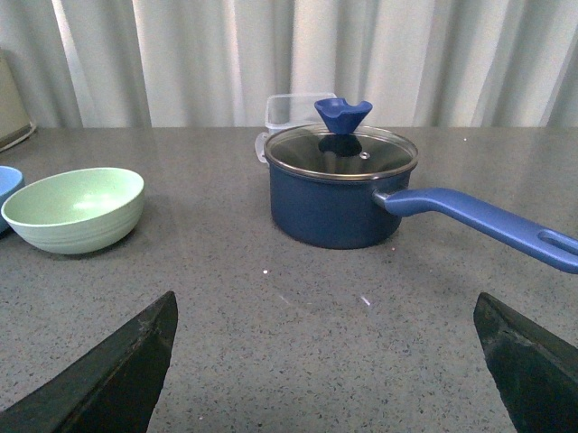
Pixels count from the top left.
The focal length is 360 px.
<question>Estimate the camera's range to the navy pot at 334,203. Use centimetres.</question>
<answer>35.1 centimetres</answer>
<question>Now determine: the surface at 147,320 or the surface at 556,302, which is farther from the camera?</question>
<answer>the surface at 556,302</answer>
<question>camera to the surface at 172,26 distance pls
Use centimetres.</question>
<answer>68.0 centimetres</answer>
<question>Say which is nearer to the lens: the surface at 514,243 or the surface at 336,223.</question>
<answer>the surface at 514,243</answer>
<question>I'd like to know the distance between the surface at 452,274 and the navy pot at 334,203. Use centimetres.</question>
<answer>13.4 centimetres</answer>
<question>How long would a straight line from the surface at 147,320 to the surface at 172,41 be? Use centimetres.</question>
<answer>73.7 centimetres</answer>
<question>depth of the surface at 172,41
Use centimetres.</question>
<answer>69.1 centimetres</answer>
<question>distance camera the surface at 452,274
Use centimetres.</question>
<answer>35.0 centimetres</answer>
